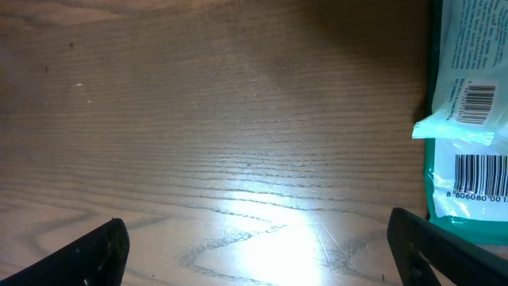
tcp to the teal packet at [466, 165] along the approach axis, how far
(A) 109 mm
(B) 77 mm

B

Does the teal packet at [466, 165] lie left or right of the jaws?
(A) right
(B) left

A

